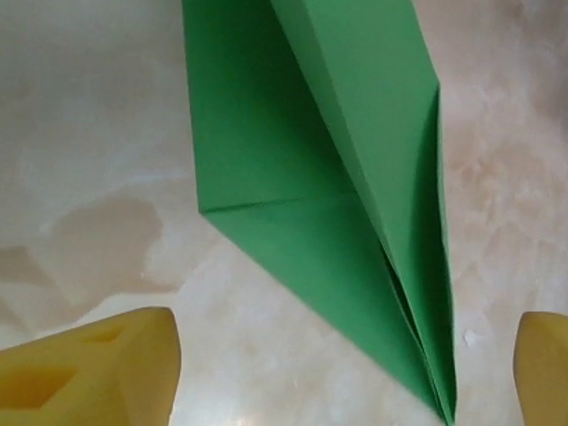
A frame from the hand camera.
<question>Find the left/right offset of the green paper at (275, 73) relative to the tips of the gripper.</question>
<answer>0.022 metres to the left</answer>
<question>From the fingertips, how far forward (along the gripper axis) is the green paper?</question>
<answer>around 0.090 metres</answer>
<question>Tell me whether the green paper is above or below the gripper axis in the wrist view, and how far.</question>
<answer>0.016 metres up</answer>
